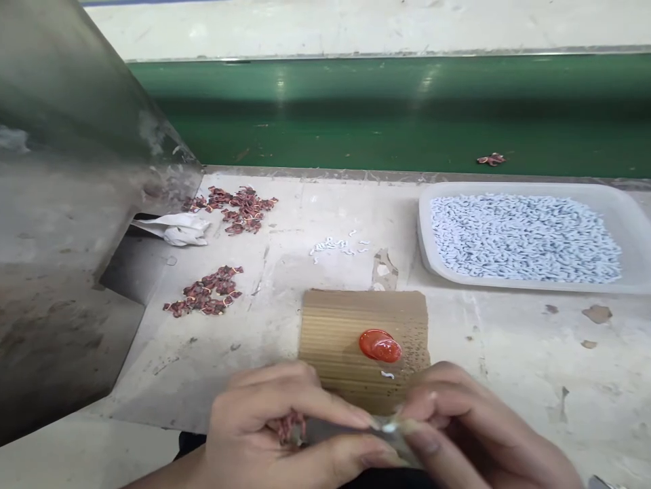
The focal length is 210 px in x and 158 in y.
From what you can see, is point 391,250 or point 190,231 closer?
point 190,231

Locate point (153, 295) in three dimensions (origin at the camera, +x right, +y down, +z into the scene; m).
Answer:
(-0.220, 0.088, 0.241)

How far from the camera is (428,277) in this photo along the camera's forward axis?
28.6 cm

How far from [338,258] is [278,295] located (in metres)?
0.098

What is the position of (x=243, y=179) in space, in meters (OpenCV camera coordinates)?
(-0.126, -0.135, 0.320)

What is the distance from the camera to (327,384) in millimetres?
220

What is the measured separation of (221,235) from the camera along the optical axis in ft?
0.932

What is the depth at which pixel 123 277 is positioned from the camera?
0.822 feet

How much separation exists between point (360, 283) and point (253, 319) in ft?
0.467

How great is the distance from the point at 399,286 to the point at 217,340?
0.231m

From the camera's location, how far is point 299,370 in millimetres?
134

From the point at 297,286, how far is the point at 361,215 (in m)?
0.158

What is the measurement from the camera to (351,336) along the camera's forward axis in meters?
0.242

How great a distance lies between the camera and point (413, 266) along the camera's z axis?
0.951ft

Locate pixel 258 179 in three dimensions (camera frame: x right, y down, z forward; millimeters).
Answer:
(-103, -133, 321)

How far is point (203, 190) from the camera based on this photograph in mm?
309

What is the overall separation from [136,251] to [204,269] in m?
0.114

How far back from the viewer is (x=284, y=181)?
1.068 feet

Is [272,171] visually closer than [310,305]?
No

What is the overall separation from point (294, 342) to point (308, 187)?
0.907ft
